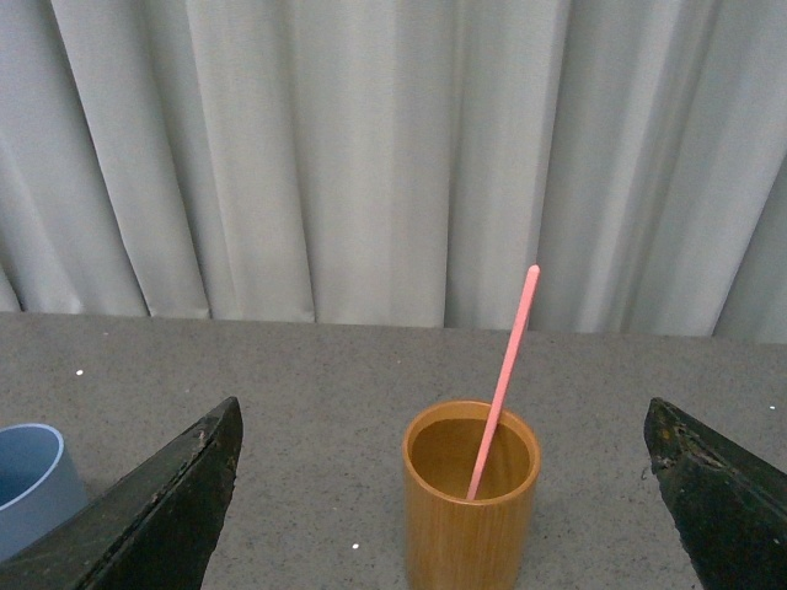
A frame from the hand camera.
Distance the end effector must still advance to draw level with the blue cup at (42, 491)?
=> 5.1 inches
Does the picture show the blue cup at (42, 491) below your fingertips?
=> Yes
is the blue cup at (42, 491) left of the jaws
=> Yes
